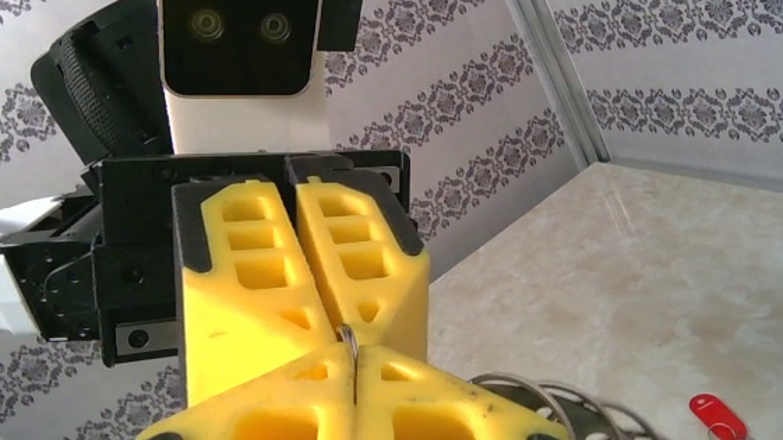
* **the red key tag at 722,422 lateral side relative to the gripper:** right
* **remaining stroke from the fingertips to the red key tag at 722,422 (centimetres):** 21.4
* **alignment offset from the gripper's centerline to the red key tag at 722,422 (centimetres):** 27.6 right / 27.8 down
